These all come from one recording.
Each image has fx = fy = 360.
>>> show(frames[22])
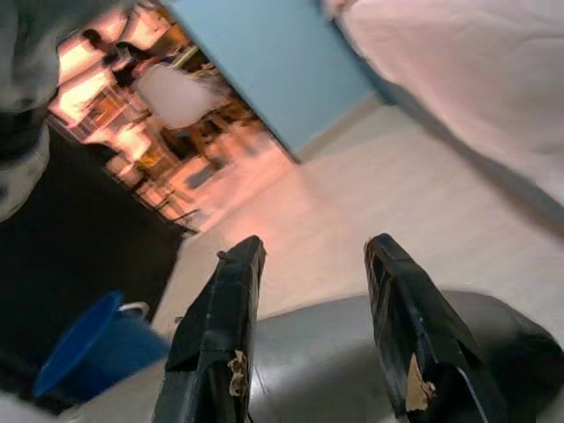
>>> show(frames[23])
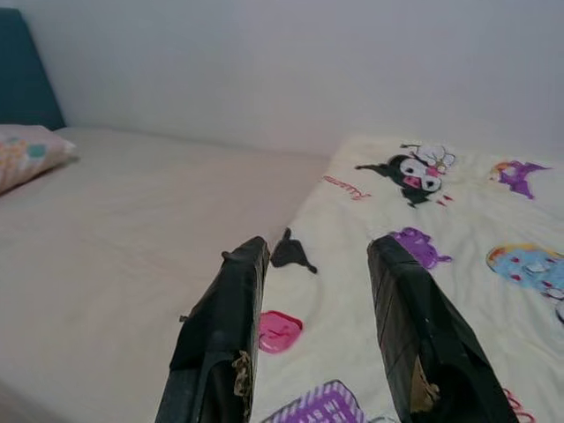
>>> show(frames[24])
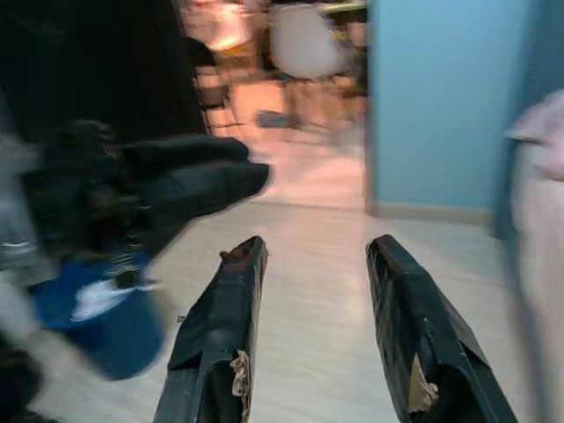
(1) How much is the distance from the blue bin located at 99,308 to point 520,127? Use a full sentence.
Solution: The Euclidean distance from the blue bin located at 99,308 to point 520,127 measures 1219 mm.
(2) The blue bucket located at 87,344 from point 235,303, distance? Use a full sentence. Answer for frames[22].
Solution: A string stretched from the blue bucket located at 87,344 to point 235,303 would measure 978 mm.
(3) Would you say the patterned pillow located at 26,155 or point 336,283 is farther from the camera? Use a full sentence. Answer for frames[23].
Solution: Checking the patterned pillow located at 26,155 against point 336,283, the farther from the camera turns out to be the patterned pillow located at 26,155.
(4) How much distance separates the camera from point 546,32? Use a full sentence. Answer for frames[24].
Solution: Point 546,32 is at a depth of 897 mm.
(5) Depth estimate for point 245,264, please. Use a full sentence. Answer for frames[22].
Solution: The estimated depth of point 245,264 from the camera is 81 mm.
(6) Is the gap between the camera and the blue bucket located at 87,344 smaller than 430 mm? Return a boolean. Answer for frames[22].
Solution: False
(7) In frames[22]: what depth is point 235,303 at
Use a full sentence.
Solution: The depth of point 235,303 is 72 mm.
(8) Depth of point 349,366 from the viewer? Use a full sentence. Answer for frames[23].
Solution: From the look of it, point 349,366 is 452 mm from the camera.
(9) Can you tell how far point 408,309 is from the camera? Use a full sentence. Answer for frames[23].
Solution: Point 408,309 lies at roughly 72 mm from the camera.
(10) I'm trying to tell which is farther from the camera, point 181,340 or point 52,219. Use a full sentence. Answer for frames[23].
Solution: Of point 181,340 and point 52,219, the one with the larger depth is point 52,219.
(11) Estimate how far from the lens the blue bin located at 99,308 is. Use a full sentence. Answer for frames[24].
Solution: Relative to the camera, the blue bin located at 99,308 sits at a depth of 868 mm.
